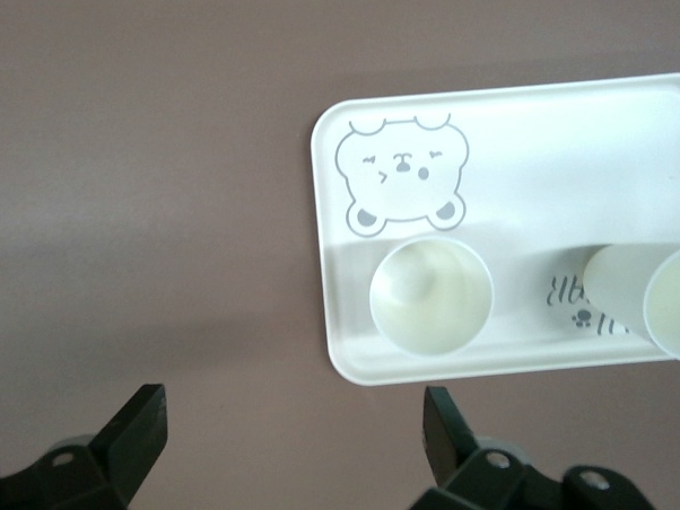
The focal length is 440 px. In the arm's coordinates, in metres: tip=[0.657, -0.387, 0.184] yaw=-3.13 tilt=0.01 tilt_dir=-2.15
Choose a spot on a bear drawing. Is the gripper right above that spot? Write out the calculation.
Bear drawing: at (401, 174)
Going straight down, the gripper lands at: (308, 303)
Error right in the image ~ 0.075 m
Error up in the image ~ 0.101 m
Image right, in the arm's axes = (cos(yaw), sin(yaw)) = (cos(-3.13), sin(-3.13)) = (-1.000, -0.012)
Image up, in the arm's axes = (-sin(yaw), cos(yaw)) = (0.012, -1.000)
Move = error right * image right + error up * image up = 0.075 * (-1.000, -0.012) + 0.101 * (0.012, -1.000) = (-0.074, -0.102) m
Target = tip + move = (0.657, -0.387) + (-0.074, -0.102) = (0.583, -0.489) m
Length of the move = sqrt((-0.074)**2 + (-0.102)**2) = 0.126 m
Lined up (within 0.02 m)? 0.126 >= 0.02, so no
